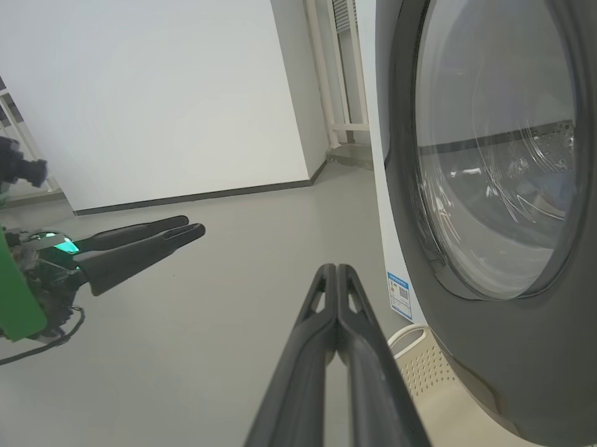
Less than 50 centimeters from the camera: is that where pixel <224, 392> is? nope
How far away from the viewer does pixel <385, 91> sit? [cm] 41.7 centimeters
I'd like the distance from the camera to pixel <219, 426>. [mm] 537 millimeters
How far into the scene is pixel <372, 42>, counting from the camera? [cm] 43.5 centimeters
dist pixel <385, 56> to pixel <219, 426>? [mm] 642 millimeters
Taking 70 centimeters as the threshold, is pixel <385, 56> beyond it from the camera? nope
